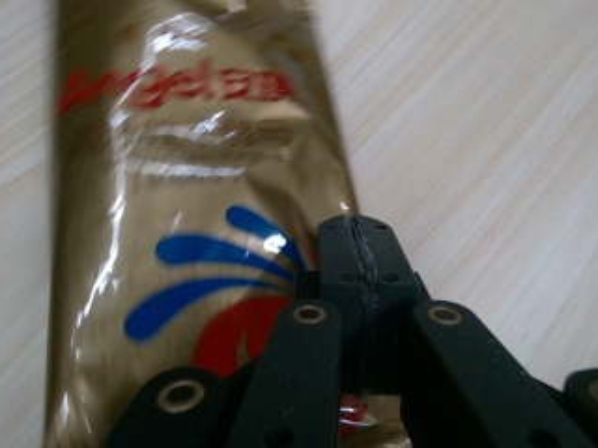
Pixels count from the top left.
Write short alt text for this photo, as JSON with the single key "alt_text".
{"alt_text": "A black gripper in front of a shiny gold packet with red lettering and blue petal-like shapes."}
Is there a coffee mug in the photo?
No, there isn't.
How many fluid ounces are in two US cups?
There are 16 US fluid ounces in two US cups.
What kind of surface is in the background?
It is a pale surface with a light wood-grain pattern.
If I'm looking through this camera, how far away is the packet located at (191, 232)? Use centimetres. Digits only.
10.7
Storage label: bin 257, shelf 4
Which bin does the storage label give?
The label gives bin 257.
